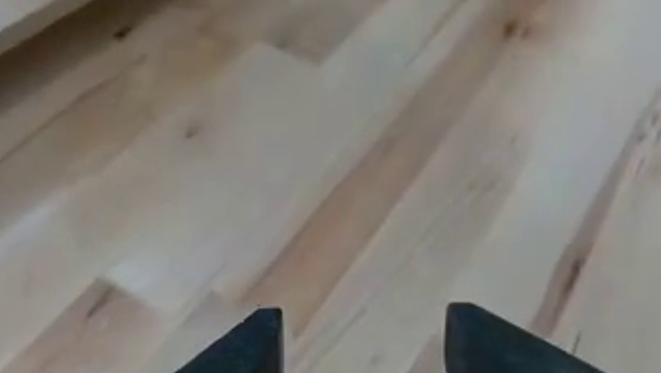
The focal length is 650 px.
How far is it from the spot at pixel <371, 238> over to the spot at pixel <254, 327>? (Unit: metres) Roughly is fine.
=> 0.21
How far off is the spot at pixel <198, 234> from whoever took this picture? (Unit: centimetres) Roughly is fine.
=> 30
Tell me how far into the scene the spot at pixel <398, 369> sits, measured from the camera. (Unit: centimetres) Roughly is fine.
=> 26
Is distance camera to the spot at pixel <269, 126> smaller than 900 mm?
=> Yep.
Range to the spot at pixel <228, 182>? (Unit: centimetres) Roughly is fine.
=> 32
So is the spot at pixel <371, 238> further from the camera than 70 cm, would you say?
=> Nope.
